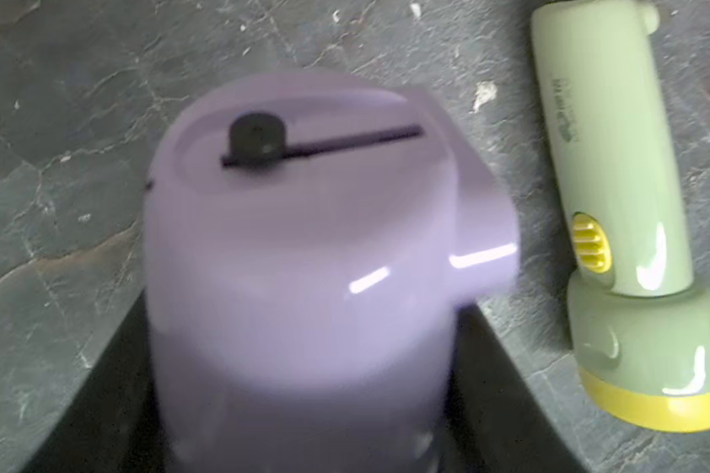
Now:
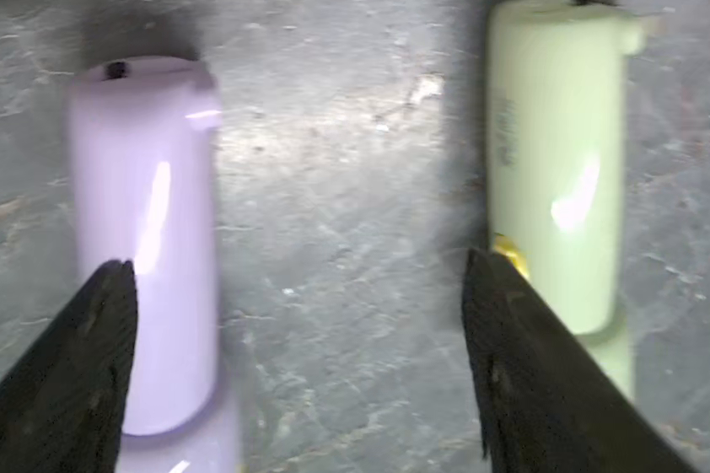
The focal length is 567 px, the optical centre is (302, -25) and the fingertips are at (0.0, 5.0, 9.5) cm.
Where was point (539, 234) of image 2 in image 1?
[613, 203]
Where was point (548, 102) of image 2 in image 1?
[595, 71]
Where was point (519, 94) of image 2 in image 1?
[568, 69]
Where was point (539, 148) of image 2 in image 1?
[596, 116]
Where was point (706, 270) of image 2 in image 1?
out of view
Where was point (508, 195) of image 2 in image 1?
[576, 169]
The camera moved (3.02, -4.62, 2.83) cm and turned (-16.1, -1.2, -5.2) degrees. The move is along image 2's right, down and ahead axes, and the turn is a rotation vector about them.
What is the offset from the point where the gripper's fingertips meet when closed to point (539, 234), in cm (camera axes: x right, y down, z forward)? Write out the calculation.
Match in image 1: (613, 203)
Lens distortion: small
With the camera's turn undone = (613, 203) rotated by (16.1, 1.2, 5.2) degrees = (591, 60)
Parallax in y = 60 - 234 = -174 px
Pixels from centre = 60 - (-25) = 85 px
Depth = (focal length × move down - pixels from centre × move ahead) / parallax = (567 × (-4.62) - 85 × 2.83) / (-174) = (-2619.54 - 240.55) / (-174) = -2860.09 / (-174) = 16.4 cm
Right of the camera ≈ 6.9 cm
Down from the camera ≈ 7.0 cm
From the fingertips = (right, down, depth) - fingertips = (6.9, 7.0, 16.4) - (0.0, 5.0, 9.5) = (6.9, 2.0, 6.9) cm
Between the fingers? no
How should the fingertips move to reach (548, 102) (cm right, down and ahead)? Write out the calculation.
Match in image 1: (595, 71)
Lens distortion: small
With the camera's turn undone = (595, 71) rotated by (16.1, 1.2, 5.2) degrees = (603, -62)
Parallax in y = -62 - 102 = -164 px
Pixels from centre = -62 - (-25) = -37 px
Depth = (focal length × move down - pixels from centre × move ahead) / parallax = (567 × (-4.62) - (-37) × 2.83) / (-164) = (-2619.54 - (-104.71)) / (-164) = -2514.83 / (-164) = 15.3 cm
Right of the camera ≈ 6.7 cm
Down from the camera ≈ 3.2 cm
From the fingertips = (right, down, depth) - fingertips = (6.7, 3.2, 15.3) - (0.0, 5.0, 9.5) = (6.7, -1.8, 5.8) cm
Between the fingers? no
